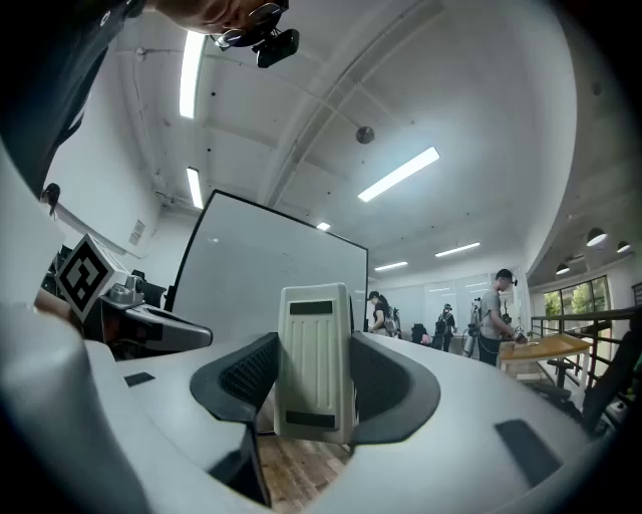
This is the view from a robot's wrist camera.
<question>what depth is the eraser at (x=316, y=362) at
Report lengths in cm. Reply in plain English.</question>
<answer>The distance from the camera to the eraser at (x=316, y=362) is 8.9 cm.</answer>
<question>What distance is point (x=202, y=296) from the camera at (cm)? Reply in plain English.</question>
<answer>From where the picture was taken, point (x=202, y=296) is about 60.9 cm away.</answer>
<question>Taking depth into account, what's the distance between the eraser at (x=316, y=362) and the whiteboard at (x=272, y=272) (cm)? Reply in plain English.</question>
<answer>distance from the eraser at (x=316, y=362) to the whiteboard at (x=272, y=272) is roughly 78.2 cm</answer>
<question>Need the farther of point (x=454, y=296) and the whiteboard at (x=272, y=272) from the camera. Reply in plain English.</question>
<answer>Between point (x=454, y=296) and the whiteboard at (x=272, y=272), the one lying at greater depth is point (x=454, y=296).</answer>
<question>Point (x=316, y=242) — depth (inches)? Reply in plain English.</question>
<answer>Point (x=316, y=242) appears at a camera distance of 40.5 in.</answer>
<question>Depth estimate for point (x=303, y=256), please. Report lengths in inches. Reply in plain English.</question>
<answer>Point (x=303, y=256) lies at roughly 37.4 in from the camera.</answer>
